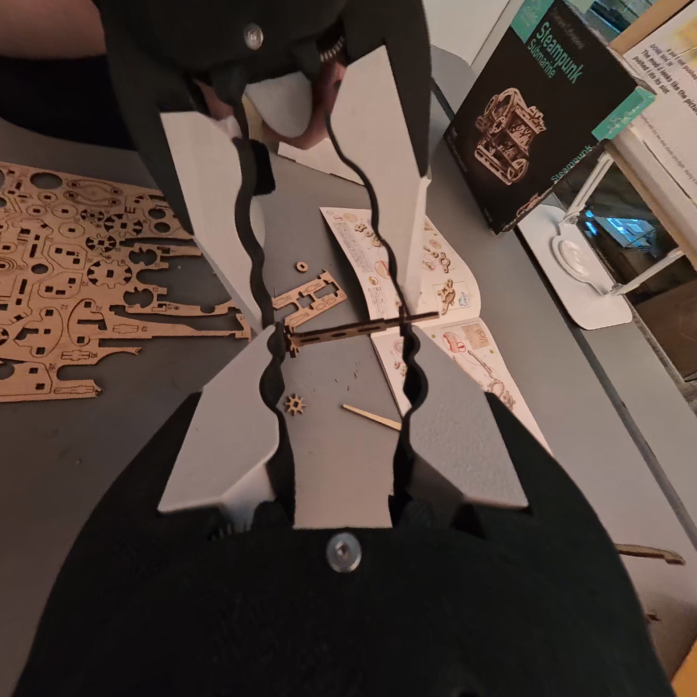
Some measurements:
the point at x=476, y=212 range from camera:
41 cm.
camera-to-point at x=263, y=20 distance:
9 cm.
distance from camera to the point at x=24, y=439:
15 cm.
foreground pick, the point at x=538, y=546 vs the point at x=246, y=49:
The point at x=538, y=546.
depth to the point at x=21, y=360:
16 cm.
